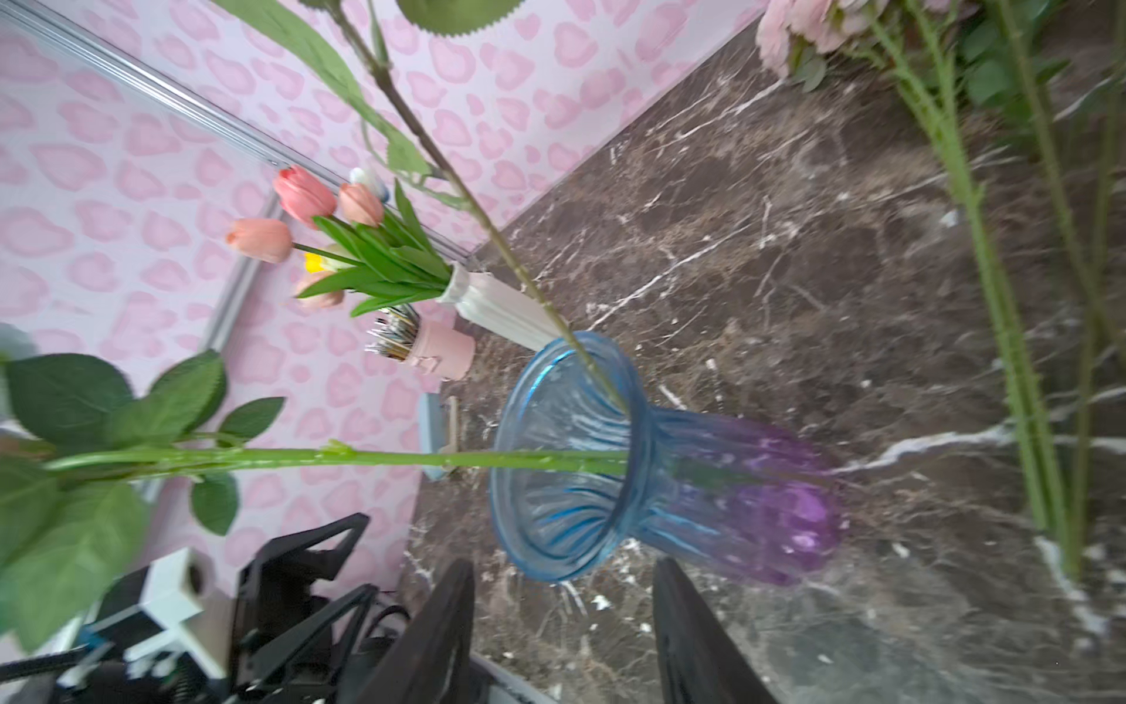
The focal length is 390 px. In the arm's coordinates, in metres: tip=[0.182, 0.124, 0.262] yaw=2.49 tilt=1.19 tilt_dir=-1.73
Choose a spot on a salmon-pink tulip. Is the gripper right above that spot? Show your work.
Salmon-pink tulip: pixel (260, 238)
Going straight down, the gripper lands at: (884, 582)
Offset right in the picture ≈ -0.260 m
Offset up in the picture ≈ 0.228 m
Picture right, in the arm's axes = (cos(yaw), sin(yaw)) = (cos(2.49), sin(2.49)) = (-0.795, 0.606)
Picture up, in the arm's axes = (-sin(yaw), cos(yaw)) = (-0.606, -0.795)
Move = offset right · picture right + offset up · picture up = -0.260 · (-0.795, 0.606) + 0.228 · (-0.606, -0.795) = (0.069, -0.339) m
New position = tip + move = (0.182, 0.124) + (0.069, -0.339) = (0.251, -0.215) m
Length of the move = √(0.069² + (-0.339)²) = 0.346 m
Lined up (within 0.02 m)? 0.346 ≥ 0.02, so no
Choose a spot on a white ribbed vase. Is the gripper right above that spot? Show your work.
White ribbed vase: pixel (490, 304)
Going straight down, the gripper lands at: (884, 582)
Offset right in the picture ≈ -0.281 m
Offset up in the picture ≈ 0.281 m
Picture right, in the arm's axes = (cos(yaw), sin(yaw)) = (cos(2.49), sin(2.49)) = (-0.795, 0.606)
Picture up, in the arm's axes = (-sin(yaw), cos(yaw)) = (-0.606, -0.795)
Move = offset right · picture right + offset up · picture up = -0.281 · (-0.795, 0.606) + 0.281 · (-0.606, -0.795) = (0.053, -0.394) m
New position = tip + move = (0.182, 0.124) + (0.053, -0.394) = (0.235, -0.270) m
Length of the move = √(0.053² + (-0.394)²) = 0.398 m
Lined up (within 0.02 m)? 0.398 ≥ 0.02, so no
